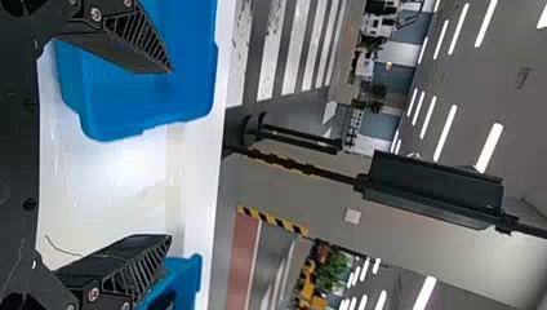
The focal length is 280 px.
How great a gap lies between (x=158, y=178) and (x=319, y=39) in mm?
4496

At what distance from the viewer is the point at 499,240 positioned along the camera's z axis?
2164 mm

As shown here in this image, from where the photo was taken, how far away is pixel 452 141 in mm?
5235

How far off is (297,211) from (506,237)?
1695 mm

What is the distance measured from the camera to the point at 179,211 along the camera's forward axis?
0.619 m

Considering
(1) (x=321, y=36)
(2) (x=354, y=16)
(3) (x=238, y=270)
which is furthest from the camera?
(2) (x=354, y=16)

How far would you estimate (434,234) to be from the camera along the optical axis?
234.1cm

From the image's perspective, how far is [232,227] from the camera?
3083mm

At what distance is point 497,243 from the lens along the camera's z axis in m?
2.177

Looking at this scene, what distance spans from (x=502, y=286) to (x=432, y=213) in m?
1.238

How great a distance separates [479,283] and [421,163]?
1.463m

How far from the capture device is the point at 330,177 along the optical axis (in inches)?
69.23

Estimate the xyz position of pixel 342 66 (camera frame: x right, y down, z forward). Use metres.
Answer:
(1.713, -2.182, 6.947)

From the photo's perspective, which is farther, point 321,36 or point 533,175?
point 321,36

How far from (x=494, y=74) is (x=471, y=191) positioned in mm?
3738

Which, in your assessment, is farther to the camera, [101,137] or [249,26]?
[249,26]

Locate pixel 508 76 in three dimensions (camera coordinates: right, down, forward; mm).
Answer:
(3201, -1051, 3763)

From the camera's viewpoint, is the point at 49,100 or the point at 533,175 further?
the point at 533,175

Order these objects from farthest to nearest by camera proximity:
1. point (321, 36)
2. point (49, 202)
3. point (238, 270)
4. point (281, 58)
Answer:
1. point (321, 36)
2. point (238, 270)
3. point (281, 58)
4. point (49, 202)

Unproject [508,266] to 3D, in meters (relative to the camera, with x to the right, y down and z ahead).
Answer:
(1.860, 0.893, 2.189)

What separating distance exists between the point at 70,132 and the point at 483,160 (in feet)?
15.066

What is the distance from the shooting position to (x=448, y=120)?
5.703 m

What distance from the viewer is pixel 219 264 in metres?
3.014
